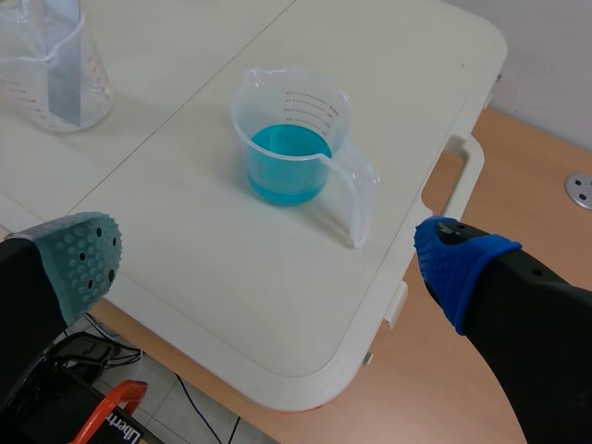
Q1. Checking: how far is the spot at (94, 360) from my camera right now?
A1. 0.511 metres

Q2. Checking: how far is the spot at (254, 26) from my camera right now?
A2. 0.433 metres

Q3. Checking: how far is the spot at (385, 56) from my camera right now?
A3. 0.432 metres

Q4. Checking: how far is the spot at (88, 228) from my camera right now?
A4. 0.094 metres

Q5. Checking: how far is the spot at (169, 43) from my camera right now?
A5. 0.406 metres

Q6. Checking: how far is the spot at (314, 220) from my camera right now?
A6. 0.328 metres

